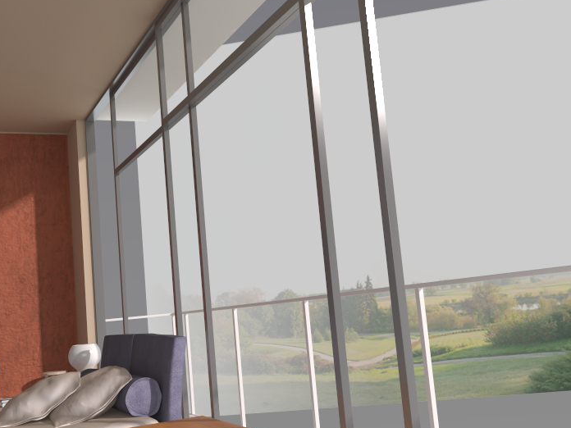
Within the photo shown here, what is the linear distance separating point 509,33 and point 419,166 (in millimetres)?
5234

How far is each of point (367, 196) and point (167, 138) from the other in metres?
19.1

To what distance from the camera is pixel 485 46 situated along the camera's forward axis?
76.9 ft

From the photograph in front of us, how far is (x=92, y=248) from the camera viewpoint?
7.50 m

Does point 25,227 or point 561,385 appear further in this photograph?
point 561,385

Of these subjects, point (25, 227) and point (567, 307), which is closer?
point (25, 227)

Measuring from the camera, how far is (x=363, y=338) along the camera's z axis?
23.5 m

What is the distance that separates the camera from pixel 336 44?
24709 millimetres

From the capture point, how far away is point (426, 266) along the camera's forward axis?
23.2 meters

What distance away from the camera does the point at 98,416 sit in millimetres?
3736

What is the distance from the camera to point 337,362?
118 inches

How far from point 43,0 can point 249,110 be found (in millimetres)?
20553

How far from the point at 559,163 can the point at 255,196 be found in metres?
9.97

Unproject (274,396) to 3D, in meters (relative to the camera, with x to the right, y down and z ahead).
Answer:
(-0.35, 5.99, 24.03)

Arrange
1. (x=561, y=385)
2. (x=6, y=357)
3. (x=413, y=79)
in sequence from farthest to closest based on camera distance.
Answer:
1. (x=413, y=79)
2. (x=561, y=385)
3. (x=6, y=357)

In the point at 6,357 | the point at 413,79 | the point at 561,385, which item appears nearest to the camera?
the point at 6,357

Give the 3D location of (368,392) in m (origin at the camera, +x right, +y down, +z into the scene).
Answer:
(2.67, 5.72, 23.28)

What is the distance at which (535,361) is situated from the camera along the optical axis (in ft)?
72.5

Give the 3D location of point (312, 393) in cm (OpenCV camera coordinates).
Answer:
(18, 120, 491)

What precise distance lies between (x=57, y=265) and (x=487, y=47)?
1893 centimetres

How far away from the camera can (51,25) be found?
523 cm

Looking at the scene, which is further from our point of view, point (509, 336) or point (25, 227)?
point (509, 336)

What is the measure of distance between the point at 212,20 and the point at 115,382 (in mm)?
2802
